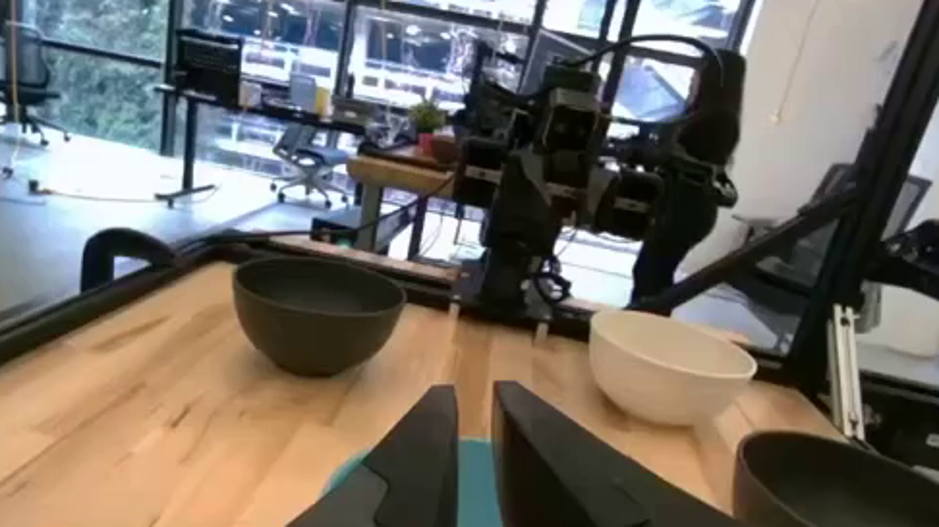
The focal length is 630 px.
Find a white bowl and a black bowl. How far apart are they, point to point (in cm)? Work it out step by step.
White bowl: pixel (671, 371), depth ≈ 51.6 cm
Black bowl: pixel (333, 331), depth ≈ 49.5 cm
Offset in the image plane ≈ 27.8 cm
Depth offset = 51.6 - 49.5 = 2.1 cm
Total distance = √(offset in the image plane² + depth offset²) = √(27.8² + 2.1²) = 27.9 cm
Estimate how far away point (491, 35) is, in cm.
428.9
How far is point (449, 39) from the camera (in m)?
4.316
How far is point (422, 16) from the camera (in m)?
4.310
